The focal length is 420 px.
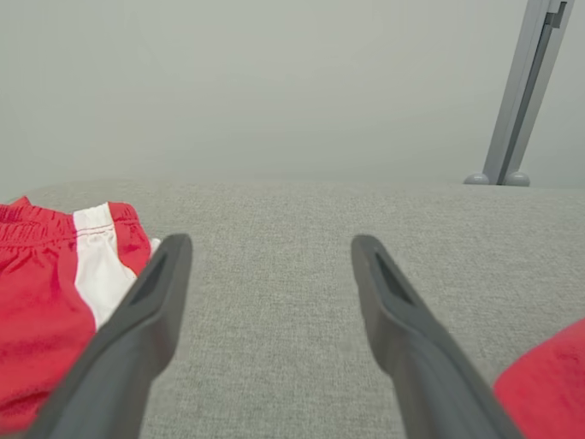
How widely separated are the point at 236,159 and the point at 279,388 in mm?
565

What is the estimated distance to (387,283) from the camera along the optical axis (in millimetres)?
88

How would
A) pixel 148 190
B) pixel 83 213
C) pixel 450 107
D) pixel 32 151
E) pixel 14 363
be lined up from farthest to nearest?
pixel 32 151 → pixel 450 107 → pixel 148 190 → pixel 83 213 → pixel 14 363

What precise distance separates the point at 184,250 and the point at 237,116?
625 mm

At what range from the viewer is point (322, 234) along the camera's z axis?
1.063ft

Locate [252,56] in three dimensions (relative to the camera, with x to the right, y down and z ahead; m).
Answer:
(-0.061, -0.249, 0.636)

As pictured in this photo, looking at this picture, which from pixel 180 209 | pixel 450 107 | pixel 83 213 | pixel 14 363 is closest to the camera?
pixel 14 363

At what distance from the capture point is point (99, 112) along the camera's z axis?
27.89 inches

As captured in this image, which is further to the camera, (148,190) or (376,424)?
(148,190)

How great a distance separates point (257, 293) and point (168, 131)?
52.8 cm

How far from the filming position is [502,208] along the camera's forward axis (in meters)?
0.365

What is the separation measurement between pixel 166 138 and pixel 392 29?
1.335 feet

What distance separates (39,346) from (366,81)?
57.3 centimetres

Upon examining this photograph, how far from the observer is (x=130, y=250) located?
253mm

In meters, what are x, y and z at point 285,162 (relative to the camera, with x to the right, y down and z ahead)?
(-0.012, -0.098, 0.725)

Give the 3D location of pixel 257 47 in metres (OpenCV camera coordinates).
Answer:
(-0.052, -0.260, 0.628)

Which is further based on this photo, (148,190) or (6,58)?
(6,58)

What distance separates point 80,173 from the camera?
774mm

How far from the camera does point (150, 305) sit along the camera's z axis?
8.2 centimetres

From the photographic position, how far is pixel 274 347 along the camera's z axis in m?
0.229

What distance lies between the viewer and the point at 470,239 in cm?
31.6

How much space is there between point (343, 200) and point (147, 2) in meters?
0.461
